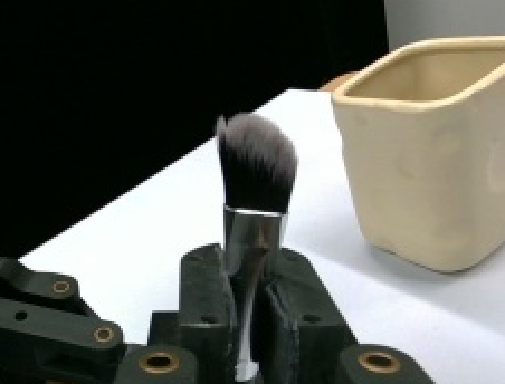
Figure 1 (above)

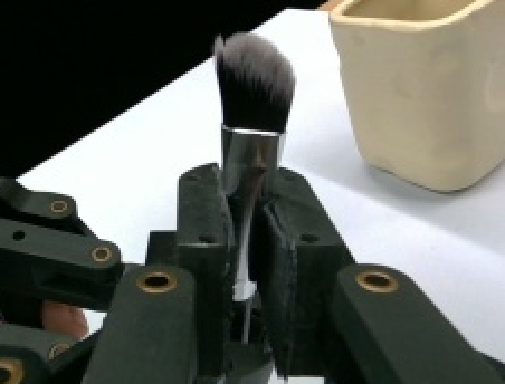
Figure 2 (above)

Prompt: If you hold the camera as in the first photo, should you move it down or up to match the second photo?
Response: Down.

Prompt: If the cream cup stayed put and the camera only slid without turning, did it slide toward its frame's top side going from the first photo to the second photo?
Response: No.

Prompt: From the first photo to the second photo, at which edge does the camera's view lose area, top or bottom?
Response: Top.

